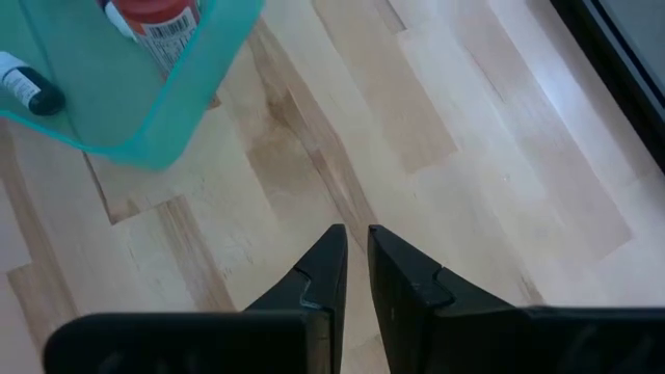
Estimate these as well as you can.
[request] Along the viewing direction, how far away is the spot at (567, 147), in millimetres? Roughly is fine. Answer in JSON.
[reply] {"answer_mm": 247}
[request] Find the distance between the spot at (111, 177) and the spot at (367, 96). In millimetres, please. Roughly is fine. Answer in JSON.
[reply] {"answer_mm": 170}
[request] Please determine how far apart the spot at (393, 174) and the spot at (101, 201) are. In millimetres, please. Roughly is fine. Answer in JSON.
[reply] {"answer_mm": 180}
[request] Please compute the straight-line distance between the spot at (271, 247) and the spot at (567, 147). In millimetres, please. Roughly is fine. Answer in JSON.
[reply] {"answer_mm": 224}
